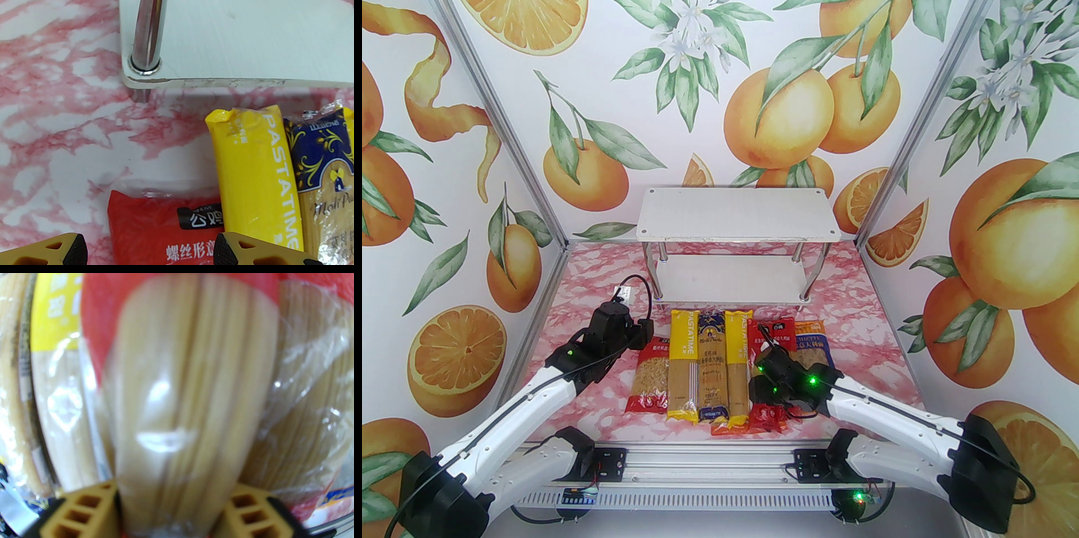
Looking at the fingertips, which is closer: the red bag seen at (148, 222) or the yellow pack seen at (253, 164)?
the red bag
